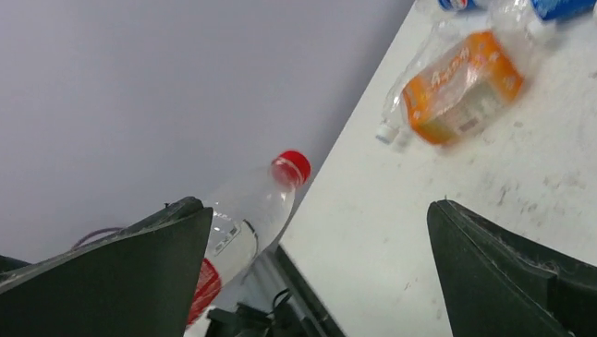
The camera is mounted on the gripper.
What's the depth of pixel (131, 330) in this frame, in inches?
3.7 in.

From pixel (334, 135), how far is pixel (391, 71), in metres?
0.185 m.

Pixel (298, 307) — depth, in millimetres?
673 mm.

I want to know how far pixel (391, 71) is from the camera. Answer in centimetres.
75.8 cm.

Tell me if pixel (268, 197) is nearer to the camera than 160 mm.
No.

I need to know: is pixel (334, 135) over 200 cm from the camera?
No.

